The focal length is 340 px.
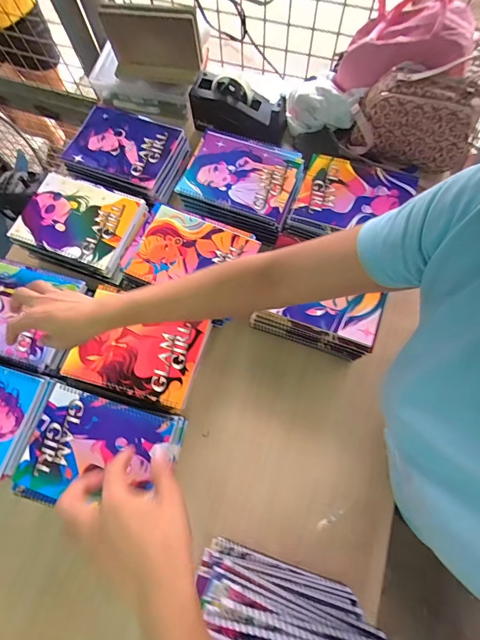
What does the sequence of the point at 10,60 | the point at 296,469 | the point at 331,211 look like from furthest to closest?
1. the point at 10,60
2. the point at 331,211
3. the point at 296,469

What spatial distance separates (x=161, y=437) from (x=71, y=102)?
48.27 inches

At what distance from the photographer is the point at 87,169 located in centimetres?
66.8

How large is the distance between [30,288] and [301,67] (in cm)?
89.3

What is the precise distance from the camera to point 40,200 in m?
0.64

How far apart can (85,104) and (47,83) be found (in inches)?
5.03

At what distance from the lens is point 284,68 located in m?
0.90

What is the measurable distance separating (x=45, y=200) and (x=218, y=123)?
1.336 ft

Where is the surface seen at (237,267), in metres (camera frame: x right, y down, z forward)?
(-0.003, -0.060, 0.388)

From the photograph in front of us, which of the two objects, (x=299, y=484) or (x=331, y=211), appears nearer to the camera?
(x=299, y=484)

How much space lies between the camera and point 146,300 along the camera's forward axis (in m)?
0.40

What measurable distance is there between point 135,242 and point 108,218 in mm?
69

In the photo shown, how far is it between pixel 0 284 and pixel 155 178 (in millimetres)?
336

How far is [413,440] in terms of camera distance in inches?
10.88

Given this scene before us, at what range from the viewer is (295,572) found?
1.558ft

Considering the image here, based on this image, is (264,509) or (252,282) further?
(264,509)

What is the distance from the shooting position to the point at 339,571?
19.90 inches

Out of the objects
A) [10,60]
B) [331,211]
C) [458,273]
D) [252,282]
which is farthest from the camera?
[10,60]

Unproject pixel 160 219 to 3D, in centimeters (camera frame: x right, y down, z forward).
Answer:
(-14.7, -18.5, 62.0)

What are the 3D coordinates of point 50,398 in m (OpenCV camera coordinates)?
(-0.292, 0.121, 0.521)

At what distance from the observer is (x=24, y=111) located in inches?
51.39

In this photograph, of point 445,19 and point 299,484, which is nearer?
point 299,484

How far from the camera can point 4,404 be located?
52.2 centimetres
